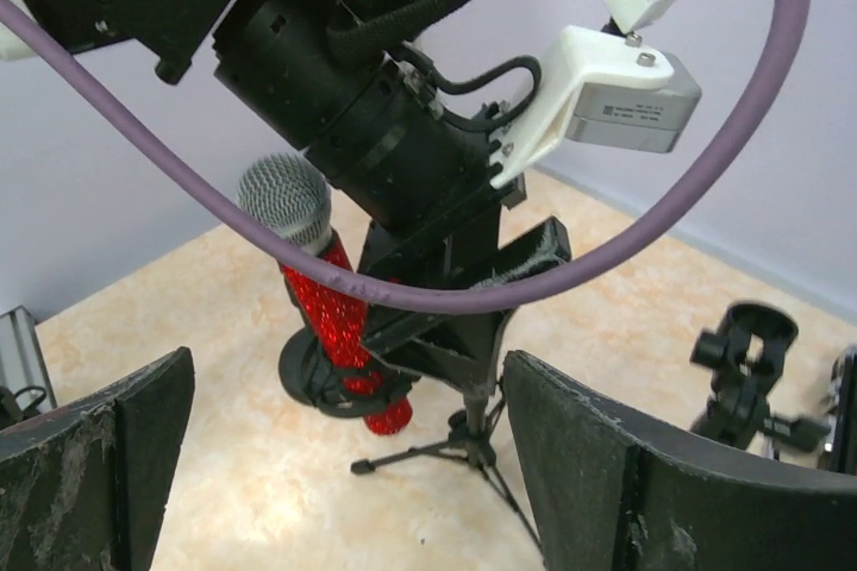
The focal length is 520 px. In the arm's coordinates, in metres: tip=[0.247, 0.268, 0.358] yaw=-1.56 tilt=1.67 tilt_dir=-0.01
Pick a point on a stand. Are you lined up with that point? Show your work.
Stand: at (471, 425)
Going straight down, the gripper lands: below the image
Error right in the image ≈ 0.056 m
Error up in the image ≈ 0.130 m
Image right, in the arm's axes = (cos(yaw), sin(yaw)) = (cos(-1.56), sin(-1.56)) = (0.011, -1.000)
Image up, in the arm's axes = (-sin(yaw), cos(yaw)) = (1.000, 0.011)
Move = error right * image right + error up * image up = 0.056 * (0.011, -1.000) + 0.130 * (1.000, 0.011) = (0.131, -0.055) m
New position = tip + move = (0.247, 0.268) + (0.131, -0.055) = (0.378, 0.213) m
Length of the move = sqrt(0.131^2 + (-0.055)^2) = 0.142 m
Lined up (within 0.02 m)? 0.142 >= 0.02, so no
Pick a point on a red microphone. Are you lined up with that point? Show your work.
Red microphone: at (282, 187)
Going straight down, the gripper lands: below the image
Error right in the image ≈ -0.040 m
Error up in the image ≈ 0.131 m
Image right, in the arm's axes = (cos(yaw), sin(yaw)) = (cos(-1.56), sin(-1.56)) = (0.011, -1.000)
Image up, in the arm's axes = (-sin(yaw), cos(yaw)) = (1.000, 0.011)
Move = error right * image right + error up * image up = -0.040 * (0.011, -1.000) + 0.131 * (1.000, 0.011) = (0.131, 0.041) m
New position = tip + move = (0.247, 0.268) + (0.131, 0.041) = (0.378, 0.309) m
Length of the move = sqrt(0.131^2 + 0.041^2) = 0.137 m
Lined up (within 0.02 m)? 0.137 >= 0.02, so no
